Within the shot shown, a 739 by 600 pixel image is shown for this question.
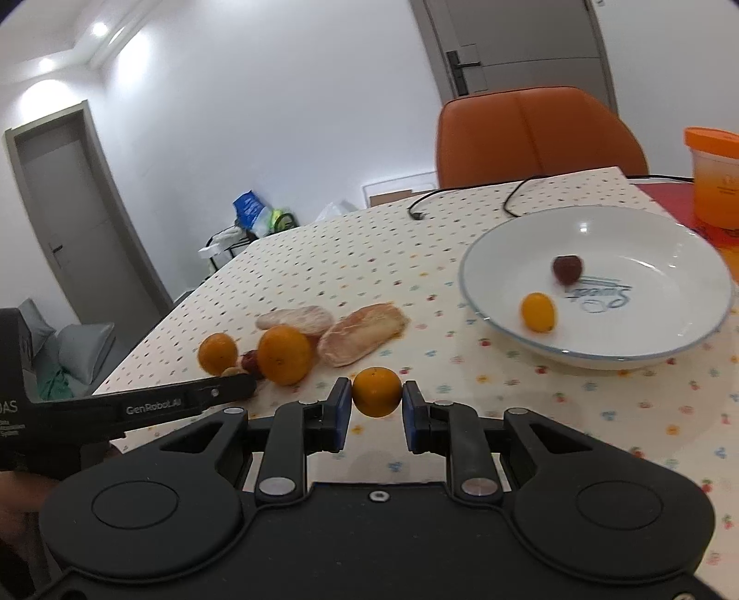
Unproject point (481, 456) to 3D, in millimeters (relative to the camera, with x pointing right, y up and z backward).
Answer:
(22, -33, -68)

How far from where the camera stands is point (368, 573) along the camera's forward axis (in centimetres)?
3.8

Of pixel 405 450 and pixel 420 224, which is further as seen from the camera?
pixel 420 224

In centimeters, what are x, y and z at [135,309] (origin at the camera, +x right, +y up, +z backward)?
(-194.8, -3.2, -224.3)

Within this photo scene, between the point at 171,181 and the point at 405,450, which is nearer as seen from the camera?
the point at 405,450

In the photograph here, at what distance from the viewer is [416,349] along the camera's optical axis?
244mm

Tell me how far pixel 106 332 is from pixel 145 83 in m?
1.765

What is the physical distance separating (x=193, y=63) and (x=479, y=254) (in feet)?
7.524

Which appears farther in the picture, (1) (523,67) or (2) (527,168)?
(1) (523,67)

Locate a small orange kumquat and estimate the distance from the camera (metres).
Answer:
[377,391], 0.127 metres

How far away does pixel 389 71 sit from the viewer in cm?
141.1

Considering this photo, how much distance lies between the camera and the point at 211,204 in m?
2.079

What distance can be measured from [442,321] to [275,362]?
0.128 meters

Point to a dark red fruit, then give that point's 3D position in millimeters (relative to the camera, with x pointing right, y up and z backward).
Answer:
(567, 269), at (143, 27, -236)

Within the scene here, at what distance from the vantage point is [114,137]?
1.880 metres

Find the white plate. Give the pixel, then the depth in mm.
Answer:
(647, 333), 174 mm

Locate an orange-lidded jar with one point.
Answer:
(714, 178)

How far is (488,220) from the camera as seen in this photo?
1.315 feet

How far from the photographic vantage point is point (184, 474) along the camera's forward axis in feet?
0.177

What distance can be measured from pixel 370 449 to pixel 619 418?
138 mm

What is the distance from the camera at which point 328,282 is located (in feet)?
1.262
